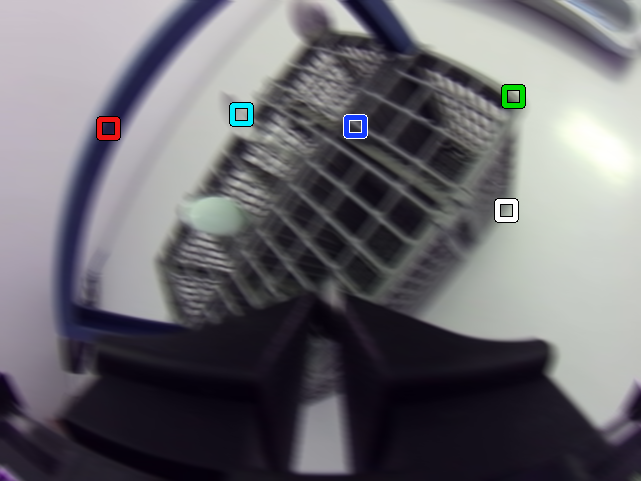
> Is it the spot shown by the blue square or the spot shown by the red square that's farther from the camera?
the spot shown by the blue square
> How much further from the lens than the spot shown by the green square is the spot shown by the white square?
99 mm
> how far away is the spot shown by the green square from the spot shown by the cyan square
146 mm
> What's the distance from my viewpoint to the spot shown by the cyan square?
165 mm
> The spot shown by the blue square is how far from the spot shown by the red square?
105 mm
